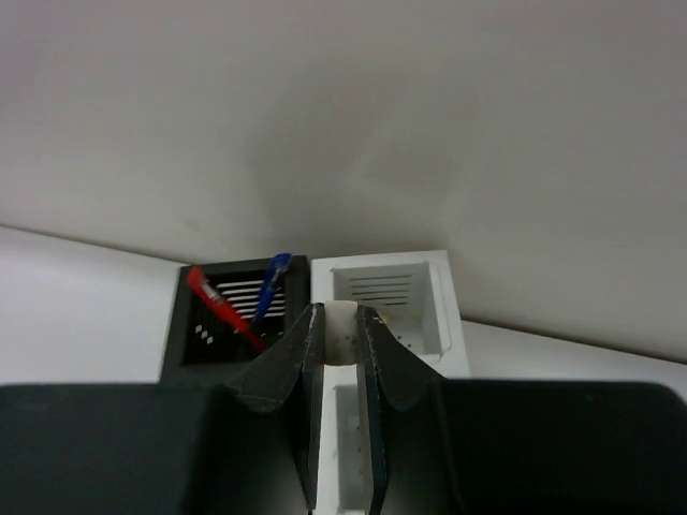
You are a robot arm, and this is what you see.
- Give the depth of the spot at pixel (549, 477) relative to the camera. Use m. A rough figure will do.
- 0.03 metres
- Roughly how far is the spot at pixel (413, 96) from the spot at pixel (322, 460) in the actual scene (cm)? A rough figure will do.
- 22 centimetres
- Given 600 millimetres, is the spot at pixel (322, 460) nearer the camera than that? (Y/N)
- Y
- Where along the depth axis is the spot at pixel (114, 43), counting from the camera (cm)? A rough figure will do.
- 26 centimetres
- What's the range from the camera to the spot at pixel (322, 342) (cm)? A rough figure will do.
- 13 centimetres
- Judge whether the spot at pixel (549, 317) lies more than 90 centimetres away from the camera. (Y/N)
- N
